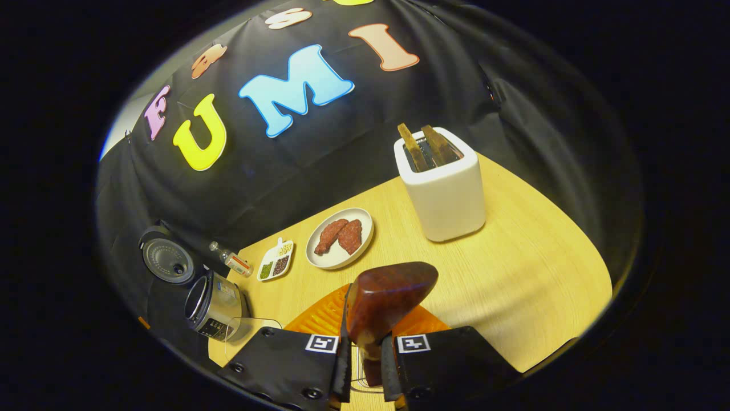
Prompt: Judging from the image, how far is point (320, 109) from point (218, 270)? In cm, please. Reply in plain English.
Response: The distance separating point (320, 109) and point (218, 270) is roughly 118.3 cm.

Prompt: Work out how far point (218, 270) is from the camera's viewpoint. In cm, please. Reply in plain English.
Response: In camera coordinates, point (218, 270) has a depth of 82.1 cm.

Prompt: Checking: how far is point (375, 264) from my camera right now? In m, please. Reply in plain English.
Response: In camera coordinates, point (375, 264) has a depth of 0.361 m.

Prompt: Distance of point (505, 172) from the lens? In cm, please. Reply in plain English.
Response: The z-distance from the camera to point (505, 172) is 34.6 cm.

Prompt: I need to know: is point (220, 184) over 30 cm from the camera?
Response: Yep

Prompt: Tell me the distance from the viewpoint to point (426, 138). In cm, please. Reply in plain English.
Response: From where the picture was taken, point (426, 138) is about 28.5 cm away.

